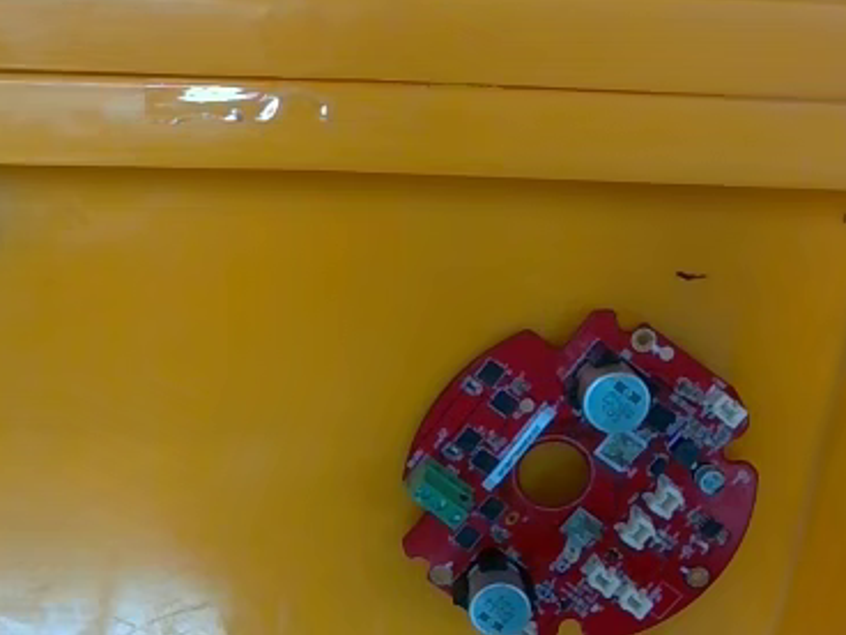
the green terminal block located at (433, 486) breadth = 0.7in
